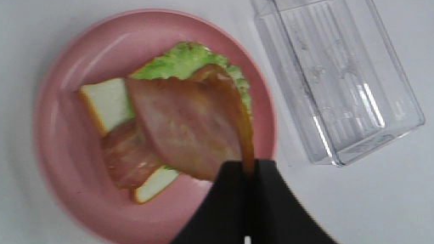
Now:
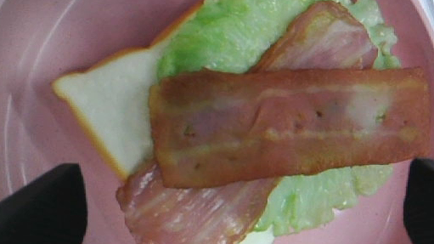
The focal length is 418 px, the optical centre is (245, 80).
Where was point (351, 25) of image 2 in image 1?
[224, 76]
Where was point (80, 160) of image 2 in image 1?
[83, 128]
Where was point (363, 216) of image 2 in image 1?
hidden
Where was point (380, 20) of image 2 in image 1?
[241, 77]
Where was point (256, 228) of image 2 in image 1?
[167, 167]
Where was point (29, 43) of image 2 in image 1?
[69, 69]
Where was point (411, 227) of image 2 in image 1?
on the gripper
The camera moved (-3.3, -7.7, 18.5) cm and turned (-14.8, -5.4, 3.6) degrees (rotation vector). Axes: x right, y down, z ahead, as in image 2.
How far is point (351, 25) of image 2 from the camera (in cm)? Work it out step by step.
Same point in image 1: (224, 76)
Lens distortion: small
Corrected for the turn = (224, 76) rotated by (14.8, 5.4, -3.6) degrees = (260, -35)
Parallax in x = 260 - 351 = -91 px
Pixels from centre = 260 - 245 = 15 px
Depth = (focal length · move right - pixels from centre · move ahead) / parallax = (418 · (-3.3) - 15 · 18.5) / (-91) = (-1379.4 - 277.5) / (-91) = -1656.9 / (-91) = 18.2 cm
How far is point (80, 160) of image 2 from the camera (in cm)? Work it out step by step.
Same point in image 1: (83, 128)
Lens distortion: small
Corrected for the turn = (83, 128) rotated by (14.8, 5.4, -3.6) degrees = (127, 28)
Parallax in y = 28 - 160 = -132 px
Pixels from centre = 28 - 80 = -52 px
Depth = (focal length · move down - pixels from centre · move ahead) / parallax = (418 · (-7.7) - (-52) · 18.5) / (-132) = (-3218.6 - (-962)) / (-132) = -2256.6 / (-132) = 17.1 cm
